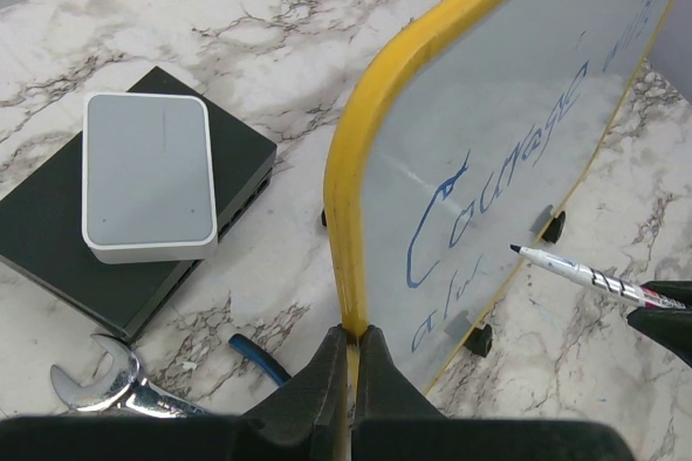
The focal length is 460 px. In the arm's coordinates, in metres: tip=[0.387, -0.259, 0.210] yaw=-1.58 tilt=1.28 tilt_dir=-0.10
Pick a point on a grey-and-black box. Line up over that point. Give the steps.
Grey-and-black box: at (146, 183)
Spot straight below the gripper: (357, 338)
Gap right in the image ~ -0.099 m
Gap up in the image ~ 0.115 m
Image right, in the arm's axes = (cos(yaw), sin(yaw)) = (cos(-1.58), sin(-1.58)) = (-0.009, -1.000)
Image up, in the arm's axes = (-sin(yaw), cos(yaw)) = (1.000, -0.009)
Move = gap right * image right + gap up * image up = -0.099 * (-0.009, -1.000) + 0.115 * (1.000, -0.009) = (0.116, 0.098) m
New position = tip + move = (0.387, -0.259) + (0.116, 0.098) = (0.503, -0.161) m
Length of the move = sqrt(0.116**2 + 0.098**2) = 0.152 m
Already lined up (within 0.02 m)? 0.152 >= 0.02, so no
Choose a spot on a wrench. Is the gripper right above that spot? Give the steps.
Wrench: at (100, 386)
Spot straight below the gripper: (357, 338)
Gap right in the image ~ -0.119 m
Gap up in the image ~ 0.008 m (measured parallel to the ground, though from here the point appears below the landing spot)
Image right, in the arm's axes = (cos(yaw), sin(yaw)) = (cos(-1.58), sin(-1.58)) = (-0.009, -1.000)
Image up, in the arm's axes = (-sin(yaw), cos(yaw)) = (1.000, -0.009)
Move = gap right * image right + gap up * image up = -0.119 * (-0.009, -1.000) + 0.008 * (1.000, -0.009) = (0.009, 0.119) m
New position = tip + move = (0.387, -0.259) + (0.009, 0.119) = (0.396, -0.140) m
Length of the move = sqrt(0.009**2 + 0.119**2) = 0.119 m
Lined up (within 0.02 m)? 0.119 >= 0.02, so no
